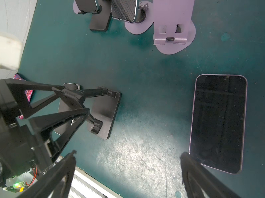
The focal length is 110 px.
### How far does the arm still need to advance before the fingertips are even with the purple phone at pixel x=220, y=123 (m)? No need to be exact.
Around 0.08 metres forward.

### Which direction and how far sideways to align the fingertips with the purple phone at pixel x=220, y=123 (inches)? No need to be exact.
6 inches right or so.

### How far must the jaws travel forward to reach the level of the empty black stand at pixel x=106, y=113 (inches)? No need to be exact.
7 inches.

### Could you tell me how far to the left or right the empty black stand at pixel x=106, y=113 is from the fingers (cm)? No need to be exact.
5 centimetres left, approximately.

